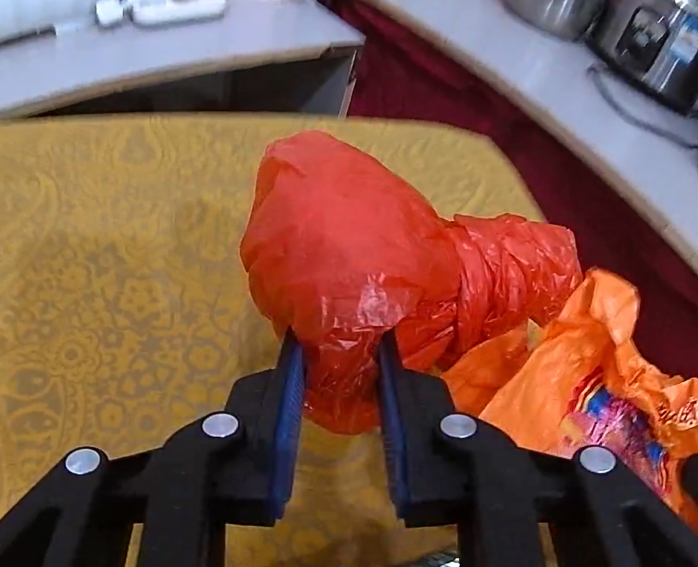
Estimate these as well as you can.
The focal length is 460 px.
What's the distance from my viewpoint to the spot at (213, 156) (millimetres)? 343
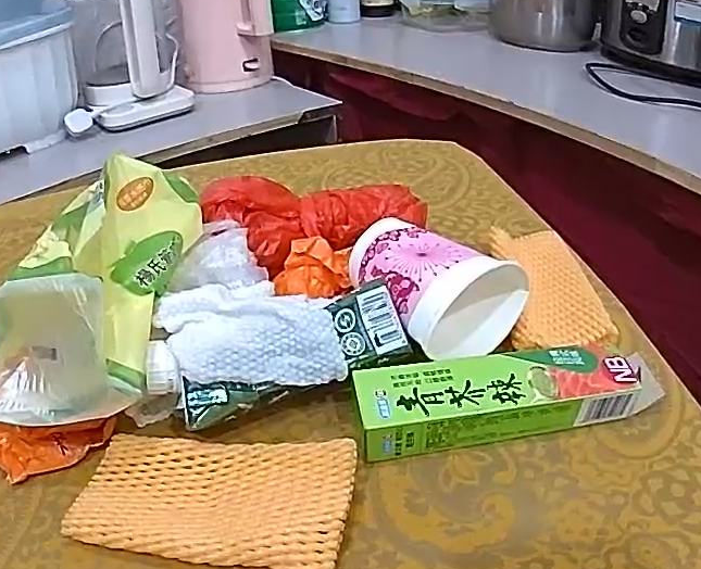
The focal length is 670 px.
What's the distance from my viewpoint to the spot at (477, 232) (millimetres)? 527
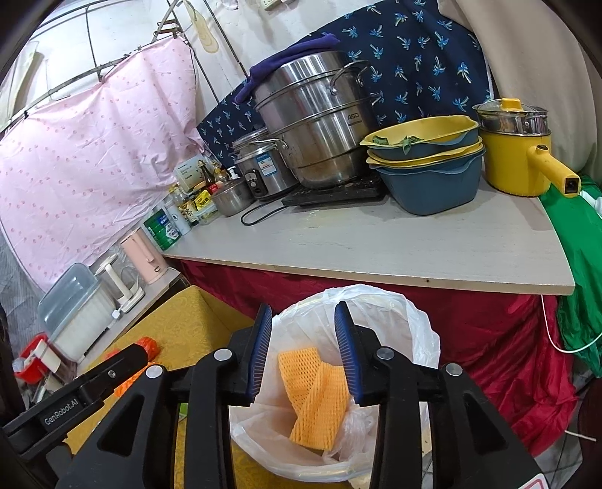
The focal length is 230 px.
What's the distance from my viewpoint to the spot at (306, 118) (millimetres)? 434
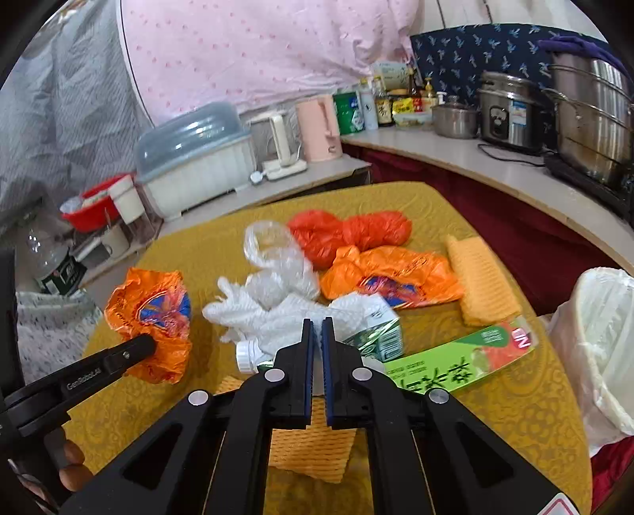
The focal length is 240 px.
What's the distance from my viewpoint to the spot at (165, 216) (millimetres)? 677
